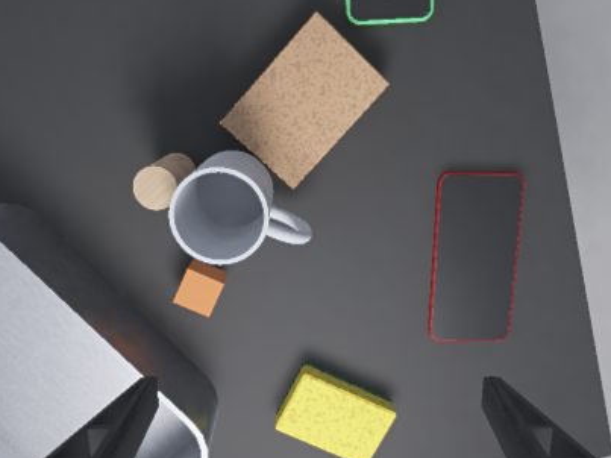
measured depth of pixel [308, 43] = 0.486 metres
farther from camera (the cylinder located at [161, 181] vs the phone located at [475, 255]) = The phone
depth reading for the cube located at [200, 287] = 0.528 metres
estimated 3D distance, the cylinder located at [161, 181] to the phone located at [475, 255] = 0.285 metres
